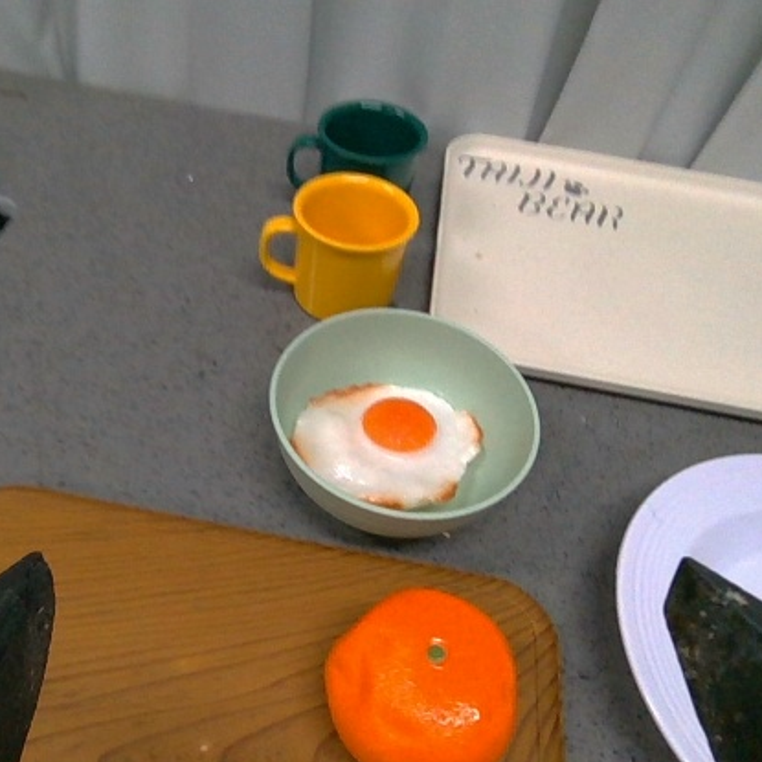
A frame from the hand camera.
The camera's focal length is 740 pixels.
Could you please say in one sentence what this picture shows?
The picture shows a robot gripper's view of a tabletop with mugs, a bowl with a fried egg, a tray, a plate and an orange fruit on a wood-grain board.
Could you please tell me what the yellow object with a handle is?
It is a yellow mug.
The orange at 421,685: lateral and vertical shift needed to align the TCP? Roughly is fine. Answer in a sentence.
Move 39 mm right and 140 mm down to align with the orange at 421,685.
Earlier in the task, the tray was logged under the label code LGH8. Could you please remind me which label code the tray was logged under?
The tray was logged under the label code LGH8.
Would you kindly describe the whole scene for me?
Several kitchen items and foods are arranged on a grey speckled surface in front of pale grey curtains. A bowl holding a fried egg sits near the middle, with two mugs and a cream tray behind it. In the foreground are an orange fruit on a brown wood-grain board and part of a white plate, with dark gripper tips at the edges.
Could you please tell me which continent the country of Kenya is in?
Kenya is in Africa.
